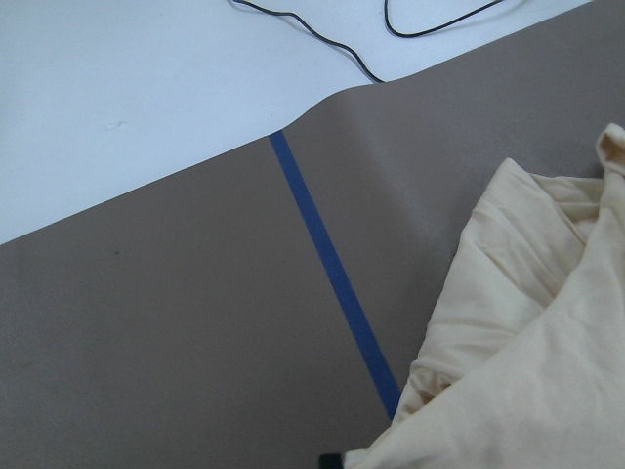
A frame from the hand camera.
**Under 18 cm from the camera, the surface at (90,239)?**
nope

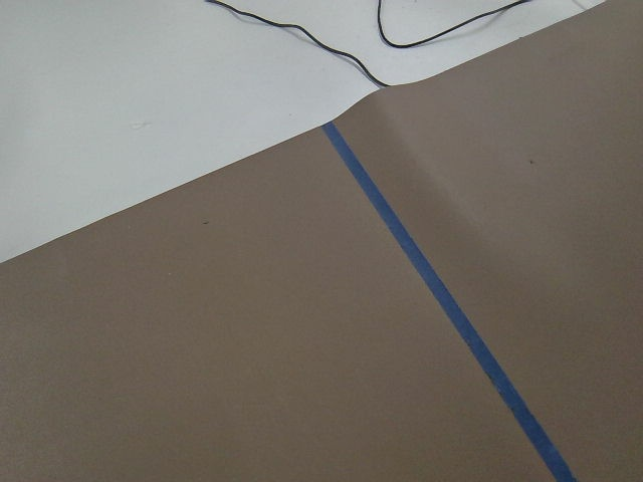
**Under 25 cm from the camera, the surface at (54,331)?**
nope

